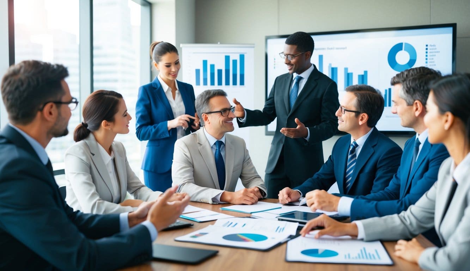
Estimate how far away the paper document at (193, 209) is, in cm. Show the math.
Edge pixels: (182, 212), (204, 209)
Real span ≈ 12.3 cm
Span in pixels = √((204 − 182)² + (212 − 209)²) = 22 px
Focal length ≈ 420 px
Distance from the camera = focal length × real span / span in pixels = 420 × 12.3 / 22 = 234.8 cm
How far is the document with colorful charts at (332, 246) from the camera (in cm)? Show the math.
Edge pixels: (286, 247), (387, 251)
Real span ≈ 37.1 cm
Span in pixels = √((387 − 286)² + (251 − 247)²) = 101 px
Distance from the camera = focal length × real span / span in pixels = 420 × 37.1 / 101 = 154.3 cm
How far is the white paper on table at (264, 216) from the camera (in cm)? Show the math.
Edge pixels: (251, 214), (278, 216)
Real span ≈ 13.9 cm
Span in pixels = √((278 − 251)² + (216 − 214)²) = 27 px
Distance from the camera = focal length × real span / span in pixels = 420 × 13.9 / 27 = 216.2 cm
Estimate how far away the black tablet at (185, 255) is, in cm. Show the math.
Edge pixels: (152, 246), (217, 253)
Real span ≈ 23.1 cm
Span in pixels = √((217 − 152)² + (253 − 246)²) = 65 px
Distance from the camera = focal length × real span / span in pixels = 420 × 23.1 / 65 = 149.3 cm
